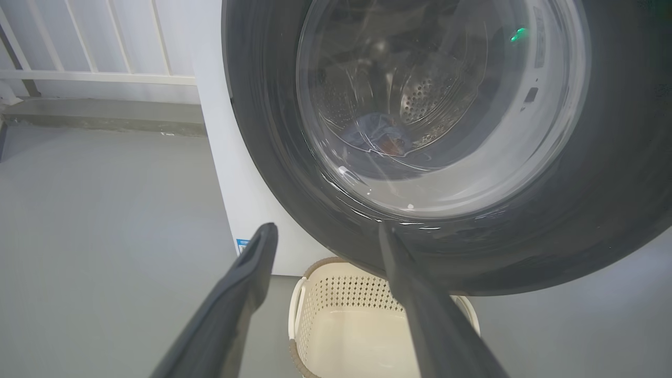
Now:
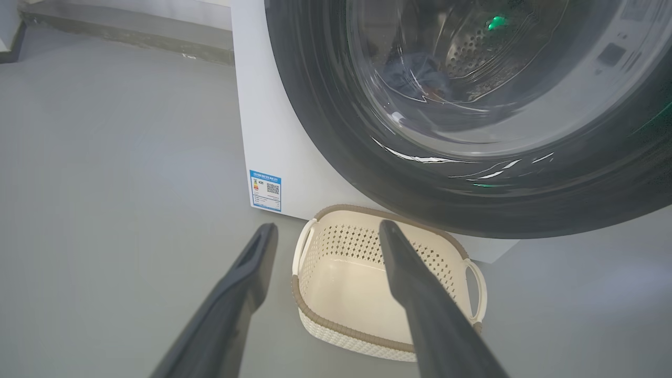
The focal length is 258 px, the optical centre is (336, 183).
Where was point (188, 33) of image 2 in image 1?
[165, 113]
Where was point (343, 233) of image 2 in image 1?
[335, 284]
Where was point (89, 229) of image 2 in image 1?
[82, 323]
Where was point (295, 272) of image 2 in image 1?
[291, 336]
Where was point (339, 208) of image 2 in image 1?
[327, 262]
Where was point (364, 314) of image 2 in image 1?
[368, 364]
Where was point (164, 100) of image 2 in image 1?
[147, 180]
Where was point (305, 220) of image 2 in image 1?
[296, 278]
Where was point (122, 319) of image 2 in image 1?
out of view
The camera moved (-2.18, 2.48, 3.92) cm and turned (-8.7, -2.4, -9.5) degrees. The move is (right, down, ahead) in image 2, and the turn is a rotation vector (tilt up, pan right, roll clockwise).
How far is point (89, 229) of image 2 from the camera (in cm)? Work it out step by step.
Match in image 1: (82, 323)
Lens distortion: too large to triangulate
Estimated depth ≈ 49.4 cm
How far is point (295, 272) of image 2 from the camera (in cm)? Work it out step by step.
Match in image 1: (291, 336)
Lens distortion: small
Without the rotation = (291, 336) rotated by (8.7, 2.4, 9.5) degrees = (285, 279)
Disparity in x = 285 - 295 = -10 px
Pixels from centre = 285 - 336 = -51 px
Depth = (focal length * move right - pixels from centre * move ahead) / disparity = (258 * (-2.18) - (-51) * 3.92) / (-10) = (-562.44 - (-199.92)) / (-10) = -362.52 / (-10) = 36.3 cm
